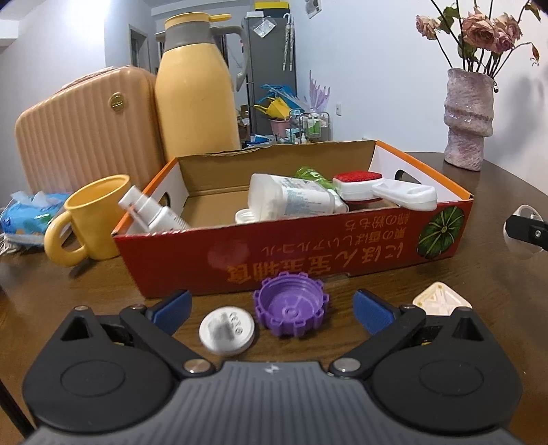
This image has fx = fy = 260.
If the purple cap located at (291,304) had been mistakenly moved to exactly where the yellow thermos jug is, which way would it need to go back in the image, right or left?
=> Right
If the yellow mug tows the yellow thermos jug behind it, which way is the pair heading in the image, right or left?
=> Left
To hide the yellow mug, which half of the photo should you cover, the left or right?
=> Left
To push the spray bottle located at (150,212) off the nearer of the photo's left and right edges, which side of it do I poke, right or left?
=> Right
